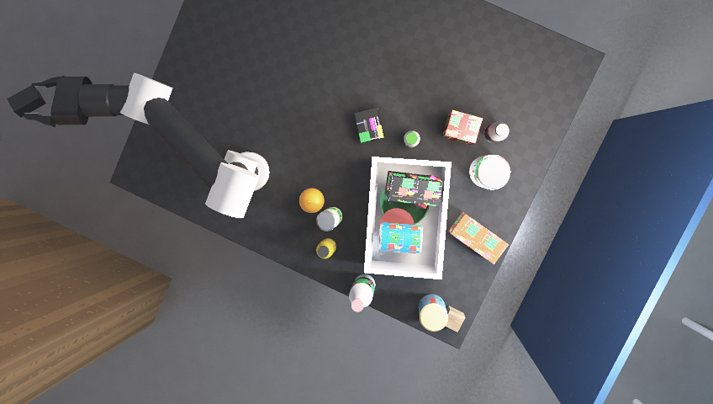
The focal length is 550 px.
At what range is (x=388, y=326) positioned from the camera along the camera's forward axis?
7.495 ft

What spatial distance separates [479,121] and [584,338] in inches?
27.30

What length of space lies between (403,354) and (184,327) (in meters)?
0.94

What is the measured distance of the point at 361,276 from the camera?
1.52 metres

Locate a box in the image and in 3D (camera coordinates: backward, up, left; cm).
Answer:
(369, 125), at (-148.0, 20.4, -3.5)

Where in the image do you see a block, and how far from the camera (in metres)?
(455, 318), 1.489 metres

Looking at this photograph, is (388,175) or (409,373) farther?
(409,373)

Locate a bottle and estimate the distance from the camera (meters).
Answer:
(326, 248), 1.455 meters

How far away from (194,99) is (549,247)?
1.46m

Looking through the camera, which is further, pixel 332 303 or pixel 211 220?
pixel 332 303

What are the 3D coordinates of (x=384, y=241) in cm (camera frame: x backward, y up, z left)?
(-140.1, -10.2, -7.2)

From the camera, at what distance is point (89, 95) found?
3.876ft

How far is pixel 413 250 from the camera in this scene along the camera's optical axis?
1.40 metres

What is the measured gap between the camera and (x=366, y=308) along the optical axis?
228.7 cm

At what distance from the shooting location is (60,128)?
2350 millimetres

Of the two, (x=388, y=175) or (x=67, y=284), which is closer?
(x=388, y=175)

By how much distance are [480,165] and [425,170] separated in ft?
0.64

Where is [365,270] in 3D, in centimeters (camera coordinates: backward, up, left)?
(-142.6, -17.7, -2.3)

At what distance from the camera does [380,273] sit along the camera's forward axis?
4.669ft

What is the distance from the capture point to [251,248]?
61.91 inches
